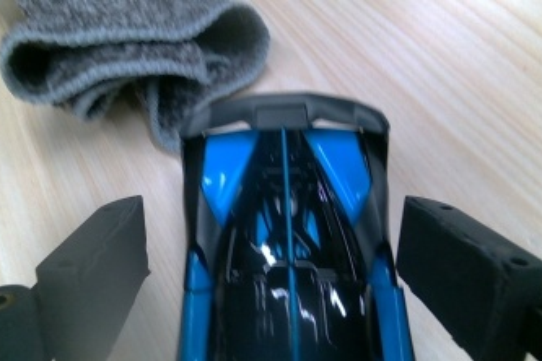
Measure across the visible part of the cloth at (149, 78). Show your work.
True span ≈ 9.9 cm
Endpoints: (4, 78), (256, 78)
Apparent span = 256 - 4 = 252 px
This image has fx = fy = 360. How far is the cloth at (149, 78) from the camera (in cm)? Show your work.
Distance from the camera = focal length * true span / apparent span = 360 * 9.9 / 252 = 14.1 cm
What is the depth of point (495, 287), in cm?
6.2
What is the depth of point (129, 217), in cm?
7.9
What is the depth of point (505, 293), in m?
0.061
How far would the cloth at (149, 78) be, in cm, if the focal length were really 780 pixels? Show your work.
Distance from the camera = focal length * true span / apparent span = 780 * 9.9 / 252 = 30.6 cm
